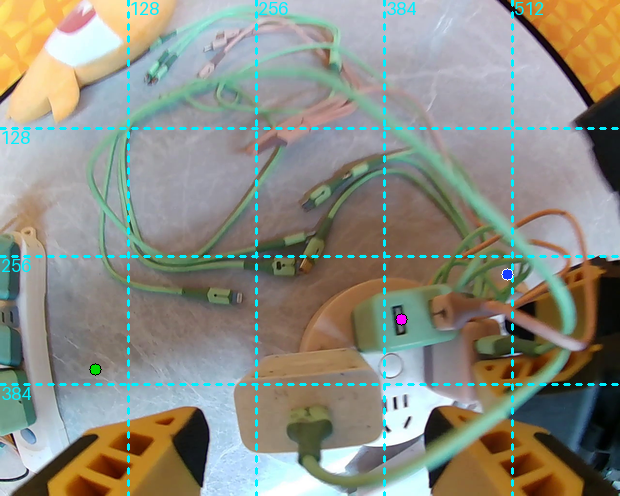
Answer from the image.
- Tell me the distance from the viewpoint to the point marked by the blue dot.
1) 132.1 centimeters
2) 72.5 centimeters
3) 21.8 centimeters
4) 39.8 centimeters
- 3
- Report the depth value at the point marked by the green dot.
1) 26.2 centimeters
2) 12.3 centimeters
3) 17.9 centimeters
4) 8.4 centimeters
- 3
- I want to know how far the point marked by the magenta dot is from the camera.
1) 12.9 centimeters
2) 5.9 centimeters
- 1
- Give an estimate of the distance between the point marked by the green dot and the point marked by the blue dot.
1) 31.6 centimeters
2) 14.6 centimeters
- 1
